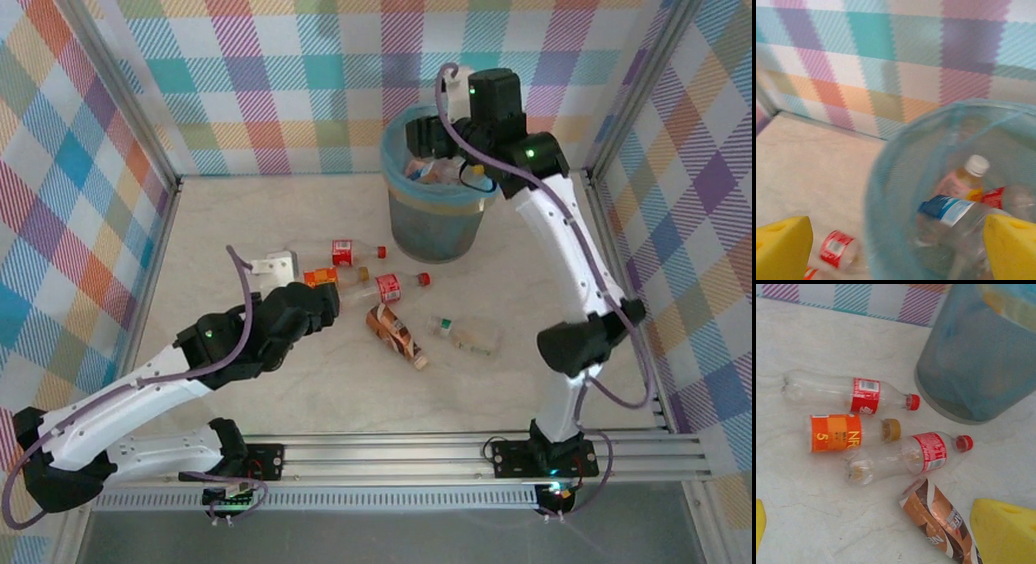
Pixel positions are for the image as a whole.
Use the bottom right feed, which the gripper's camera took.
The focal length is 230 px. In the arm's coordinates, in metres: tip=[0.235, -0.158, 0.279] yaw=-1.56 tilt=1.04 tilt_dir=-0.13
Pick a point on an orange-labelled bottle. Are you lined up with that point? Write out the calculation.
Orange-labelled bottle: pixel (835, 433)
Spot straight below the gripper: (822, 552)
Error right in the picture ≈ 0.002 m
Error up in the picture ≈ 0.151 m
Picture right, in the arm's axes = (cos(yaw), sin(yaw)) = (cos(-1.56), sin(-1.56)) = (0.011, -1.000)
Picture up, in the arm's axes = (-sin(yaw), cos(yaw)) = (1.000, 0.011)
Move = error right * picture right + error up * picture up = 0.002 * (0.011, -1.000) + 0.151 * (1.000, 0.011) = (0.151, 0.000) m
Goal = tip + move = (0.235, -0.158) + (0.151, 0.000) = (0.386, -0.158) m
Distance to move = sqrt(0.151^2 + 0.000^2) = 0.151 m
Lined up (within 0.02 m)? 0.151 >= 0.02, so no
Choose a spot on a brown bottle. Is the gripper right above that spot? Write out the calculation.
Brown bottle: pixel (934, 513)
Spot straight below the gripper: (822, 552)
Error right in the picture ≈ 0.141 m
Error up in the picture ≈ 0.044 m
Picture right, in the arm's axes = (cos(yaw), sin(yaw)) = (cos(-1.56), sin(-1.56)) = (0.011, -1.000)
Picture up, in the arm's axes = (-sin(yaw), cos(yaw)) = (1.000, 0.011)
Move = error right * picture right + error up * picture up = 0.141 * (0.011, -1.000) + 0.044 * (1.000, 0.011) = (0.046, -0.141) m
Goal = tip + move = (0.235, -0.158) + (0.046, -0.141) = (0.281, -0.299) m
Distance to move = sqrt(0.046^2 + (-0.141)^2) = 0.148 m
Lined up (within 0.02 m)? 0.148 >= 0.02, so no
